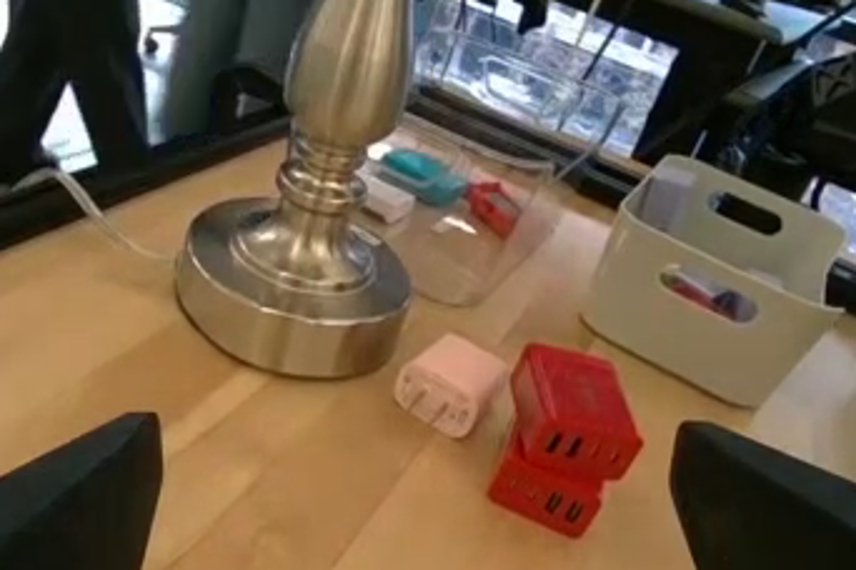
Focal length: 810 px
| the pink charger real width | 42 millimetres. |
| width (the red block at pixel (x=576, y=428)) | 47 millimetres. |
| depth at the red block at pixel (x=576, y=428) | 341 millimetres. |
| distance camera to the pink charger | 397 millimetres. |
